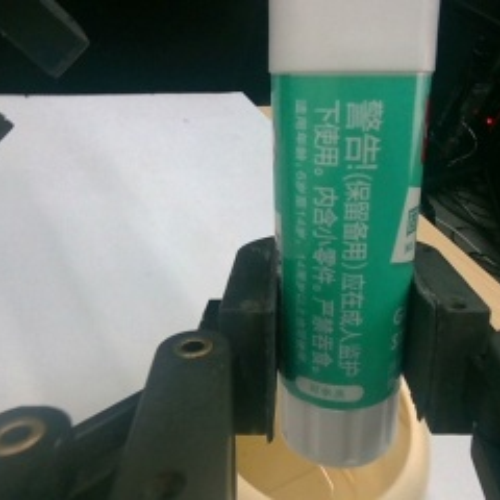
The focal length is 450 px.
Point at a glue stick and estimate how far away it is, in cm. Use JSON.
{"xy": [353, 46], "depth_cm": 6.5}
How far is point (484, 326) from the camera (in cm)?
7.4
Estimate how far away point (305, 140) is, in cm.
7.2
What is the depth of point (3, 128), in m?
0.118
